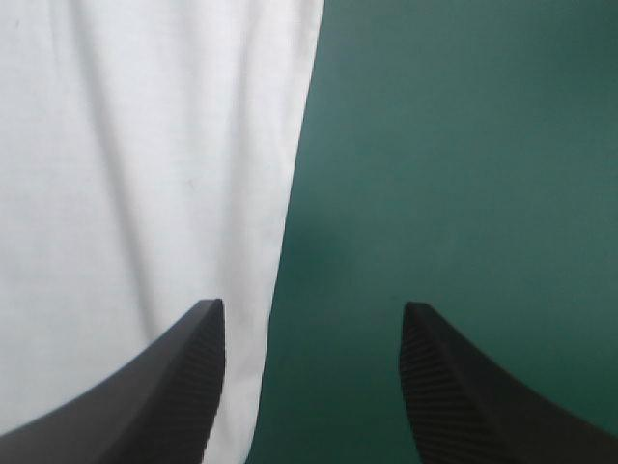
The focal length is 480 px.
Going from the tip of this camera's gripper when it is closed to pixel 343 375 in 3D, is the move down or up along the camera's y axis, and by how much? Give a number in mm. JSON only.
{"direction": "down", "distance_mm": 54}

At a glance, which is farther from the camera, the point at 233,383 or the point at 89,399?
the point at 233,383

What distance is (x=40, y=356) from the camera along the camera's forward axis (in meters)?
0.234

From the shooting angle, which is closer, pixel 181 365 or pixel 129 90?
pixel 181 365

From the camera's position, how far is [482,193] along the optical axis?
0.827ft

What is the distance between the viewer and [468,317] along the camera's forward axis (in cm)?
25.4

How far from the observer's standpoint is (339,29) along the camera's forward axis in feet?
0.795

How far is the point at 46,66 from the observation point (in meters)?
0.223

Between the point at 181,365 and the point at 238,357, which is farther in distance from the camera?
the point at 238,357

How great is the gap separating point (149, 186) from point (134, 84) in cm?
4.8

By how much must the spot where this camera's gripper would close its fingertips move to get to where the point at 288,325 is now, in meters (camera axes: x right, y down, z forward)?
(-0.011, 0.027, 0.123)

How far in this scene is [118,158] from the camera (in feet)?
0.746

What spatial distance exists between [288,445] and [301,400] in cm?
2.4

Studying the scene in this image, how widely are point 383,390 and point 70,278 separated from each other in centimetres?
16.7

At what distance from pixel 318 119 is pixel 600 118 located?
150 mm

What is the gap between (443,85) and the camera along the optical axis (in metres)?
0.248

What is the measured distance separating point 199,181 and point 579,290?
0.208 metres

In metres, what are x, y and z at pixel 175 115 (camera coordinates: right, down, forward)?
(-0.062, -0.044, 0.225)

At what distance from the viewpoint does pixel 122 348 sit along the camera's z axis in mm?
237

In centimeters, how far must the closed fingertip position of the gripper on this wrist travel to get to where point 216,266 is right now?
12.6

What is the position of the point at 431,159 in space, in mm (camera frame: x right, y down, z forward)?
(64, -26, 249)

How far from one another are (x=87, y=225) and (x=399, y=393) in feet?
0.589

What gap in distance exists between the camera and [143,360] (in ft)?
0.290

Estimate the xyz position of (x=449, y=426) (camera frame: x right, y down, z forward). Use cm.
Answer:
(2.6, 3.9, 8.7)

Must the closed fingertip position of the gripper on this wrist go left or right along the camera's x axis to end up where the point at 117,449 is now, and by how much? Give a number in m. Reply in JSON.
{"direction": "left", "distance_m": 0.025}
